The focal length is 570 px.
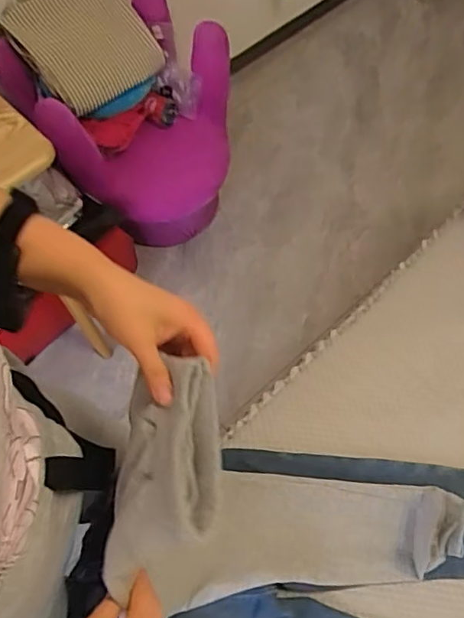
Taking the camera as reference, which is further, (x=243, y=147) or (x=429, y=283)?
(x=243, y=147)

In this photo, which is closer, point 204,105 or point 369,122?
point 204,105

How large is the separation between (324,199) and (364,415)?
93.5 cm

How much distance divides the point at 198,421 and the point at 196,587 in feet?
1.242

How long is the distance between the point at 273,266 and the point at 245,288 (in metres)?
0.107

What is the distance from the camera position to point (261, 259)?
1.642 meters

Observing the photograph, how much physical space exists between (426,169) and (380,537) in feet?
4.232

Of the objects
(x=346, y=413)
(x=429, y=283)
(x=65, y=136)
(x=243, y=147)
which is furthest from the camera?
(x=243, y=147)

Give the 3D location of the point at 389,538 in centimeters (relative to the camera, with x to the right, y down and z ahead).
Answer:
(23.3, 33.7, 78.4)

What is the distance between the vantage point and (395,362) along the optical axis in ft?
3.144

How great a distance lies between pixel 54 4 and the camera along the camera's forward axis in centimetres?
131.4

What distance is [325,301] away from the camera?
1.593 m

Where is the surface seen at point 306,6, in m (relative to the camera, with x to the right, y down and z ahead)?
(0.239, -0.897, 1.804)

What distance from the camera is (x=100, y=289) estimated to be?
473mm

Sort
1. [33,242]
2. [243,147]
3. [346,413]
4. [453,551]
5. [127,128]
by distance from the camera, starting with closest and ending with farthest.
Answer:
[33,242]
[453,551]
[346,413]
[127,128]
[243,147]

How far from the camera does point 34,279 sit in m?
0.480

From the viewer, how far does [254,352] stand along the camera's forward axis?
4.978ft

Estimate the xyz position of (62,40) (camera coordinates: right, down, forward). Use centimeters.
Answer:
(-34.9, -55.8, 131.1)

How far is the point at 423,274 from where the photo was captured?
104.7 centimetres

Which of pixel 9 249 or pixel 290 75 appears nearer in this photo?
pixel 9 249

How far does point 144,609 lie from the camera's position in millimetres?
454

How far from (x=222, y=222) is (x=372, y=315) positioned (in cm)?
77.8

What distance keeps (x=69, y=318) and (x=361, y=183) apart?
0.954m
